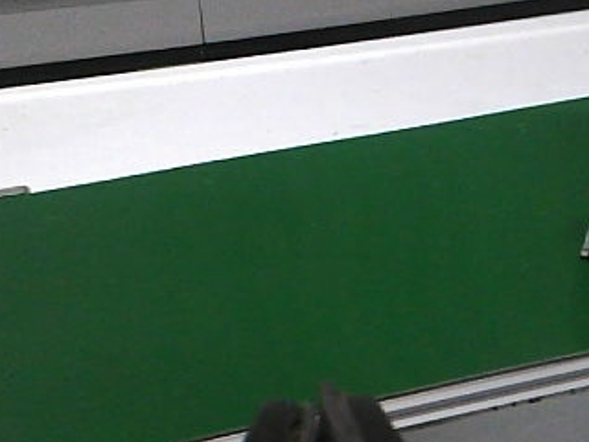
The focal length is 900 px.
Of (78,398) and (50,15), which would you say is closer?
(78,398)

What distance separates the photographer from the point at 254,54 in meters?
0.622

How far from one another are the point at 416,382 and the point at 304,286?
6.5cm

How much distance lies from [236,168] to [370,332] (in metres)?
0.114

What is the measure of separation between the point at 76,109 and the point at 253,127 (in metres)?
0.114

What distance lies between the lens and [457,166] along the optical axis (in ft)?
1.396

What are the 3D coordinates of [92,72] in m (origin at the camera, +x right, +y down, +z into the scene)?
(-0.134, -0.098, 0.608)

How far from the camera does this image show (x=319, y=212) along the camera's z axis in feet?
1.331

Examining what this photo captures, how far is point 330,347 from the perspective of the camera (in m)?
0.353

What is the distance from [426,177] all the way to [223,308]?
11.9cm

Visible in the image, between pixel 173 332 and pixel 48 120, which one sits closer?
pixel 173 332

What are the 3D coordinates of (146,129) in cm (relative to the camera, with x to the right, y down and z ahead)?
(-9.2, -5.6, 56.2)

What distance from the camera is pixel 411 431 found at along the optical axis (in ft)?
1.148

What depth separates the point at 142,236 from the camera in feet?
1.304

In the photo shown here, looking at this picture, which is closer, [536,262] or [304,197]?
[536,262]

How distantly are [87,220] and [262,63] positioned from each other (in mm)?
242

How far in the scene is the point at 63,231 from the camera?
40.0cm

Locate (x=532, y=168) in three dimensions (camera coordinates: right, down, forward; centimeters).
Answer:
(11.2, -2.5, 42.3)

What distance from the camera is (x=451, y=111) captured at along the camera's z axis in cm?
57.0

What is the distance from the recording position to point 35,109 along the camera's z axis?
57.8 cm

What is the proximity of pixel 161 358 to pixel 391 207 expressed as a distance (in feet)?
0.414

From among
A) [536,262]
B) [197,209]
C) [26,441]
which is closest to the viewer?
[26,441]

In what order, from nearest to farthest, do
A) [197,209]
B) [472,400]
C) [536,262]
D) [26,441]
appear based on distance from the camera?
[26,441] < [472,400] < [536,262] < [197,209]
